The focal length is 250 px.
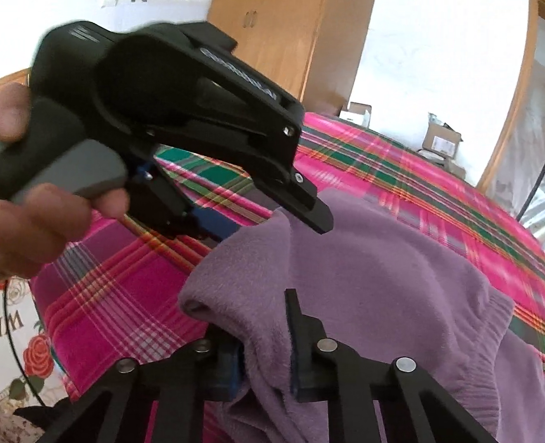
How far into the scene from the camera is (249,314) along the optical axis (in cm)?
8.2

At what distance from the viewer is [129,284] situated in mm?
148

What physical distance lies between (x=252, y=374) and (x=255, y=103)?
95mm

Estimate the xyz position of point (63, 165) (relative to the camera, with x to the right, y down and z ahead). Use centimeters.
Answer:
(-7.5, -2.1, 6.7)

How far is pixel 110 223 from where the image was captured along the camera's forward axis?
0.189m

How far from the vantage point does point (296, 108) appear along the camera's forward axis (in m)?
0.097

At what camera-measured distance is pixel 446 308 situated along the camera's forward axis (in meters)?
0.134

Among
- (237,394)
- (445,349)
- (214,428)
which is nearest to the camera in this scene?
(237,394)

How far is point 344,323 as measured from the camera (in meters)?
0.138

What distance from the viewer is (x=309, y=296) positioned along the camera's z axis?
148 mm

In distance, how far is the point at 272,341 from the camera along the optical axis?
0.257ft

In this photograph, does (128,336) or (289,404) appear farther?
(128,336)

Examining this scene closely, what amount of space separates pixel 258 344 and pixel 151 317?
0.091 metres

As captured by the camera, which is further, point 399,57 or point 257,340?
point 399,57

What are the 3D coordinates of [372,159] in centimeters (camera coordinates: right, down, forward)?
(18.1, -11.4, 43.1)

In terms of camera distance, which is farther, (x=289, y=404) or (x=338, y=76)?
(x=338, y=76)

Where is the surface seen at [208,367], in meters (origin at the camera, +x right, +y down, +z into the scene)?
(-0.020, 0.046, 0.070)

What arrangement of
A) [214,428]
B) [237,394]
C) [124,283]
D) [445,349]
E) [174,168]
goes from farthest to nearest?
[174,168] → [124,283] → [445,349] → [214,428] → [237,394]

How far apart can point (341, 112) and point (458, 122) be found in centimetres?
71.2

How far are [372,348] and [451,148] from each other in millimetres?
1345

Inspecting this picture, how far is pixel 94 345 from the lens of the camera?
0.108 meters

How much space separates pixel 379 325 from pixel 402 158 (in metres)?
0.473

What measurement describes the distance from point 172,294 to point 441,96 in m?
1.557
